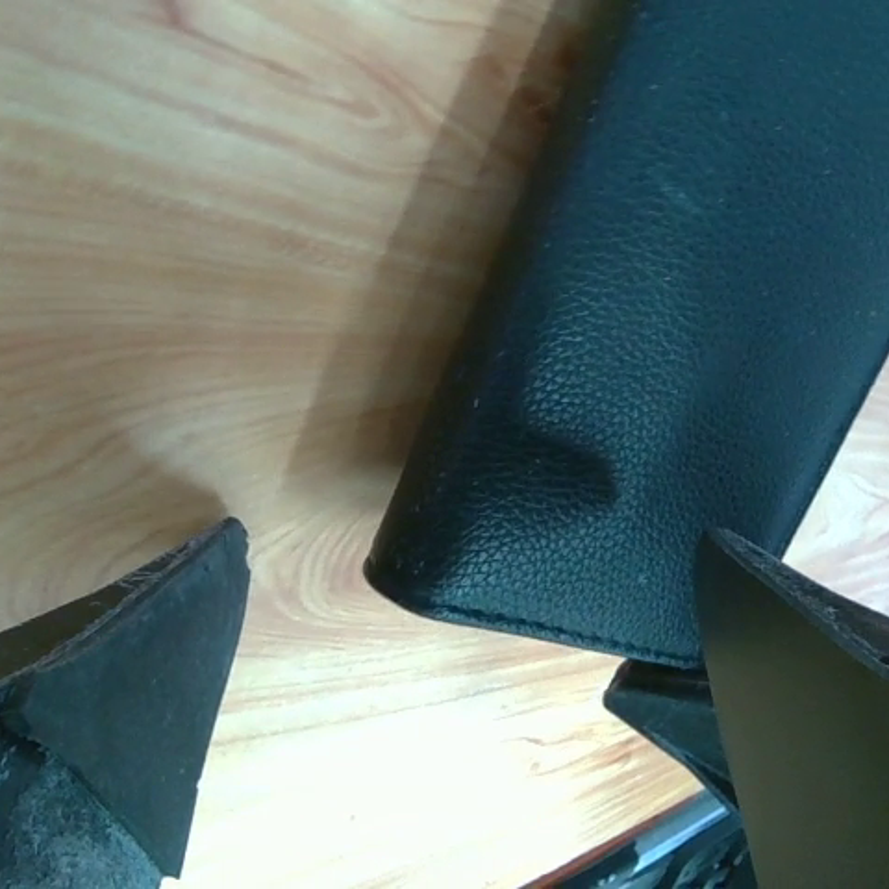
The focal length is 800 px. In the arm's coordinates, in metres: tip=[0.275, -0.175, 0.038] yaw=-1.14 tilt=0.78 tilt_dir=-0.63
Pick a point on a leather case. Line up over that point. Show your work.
Leather case: pixel (776, 128)
Going straight down, the gripper lands at: (464, 541)
Offset right in the image ≈ 0.076 m
Offset up in the image ≈ 0.066 m
Image right, in the arm's axes = (cos(yaw), sin(yaw)) = (cos(-1.14), sin(-1.14)) = (0.418, -0.909)
Image up, in the arm's axes = (-sin(yaw), cos(yaw)) = (0.909, 0.418)
Move = offset right · image right + offset up · image up = 0.076 · (0.418, -0.909) + 0.066 · (0.909, 0.418) = (0.092, -0.041) m
Goal = tip + move = (0.275, -0.175) + (0.092, -0.041) = (0.367, -0.216) m
Length of the move = √(0.092² + (-0.041)²) = 0.101 m
Lined up already (within 0.02 m)? 0.101 ≥ 0.02, so no
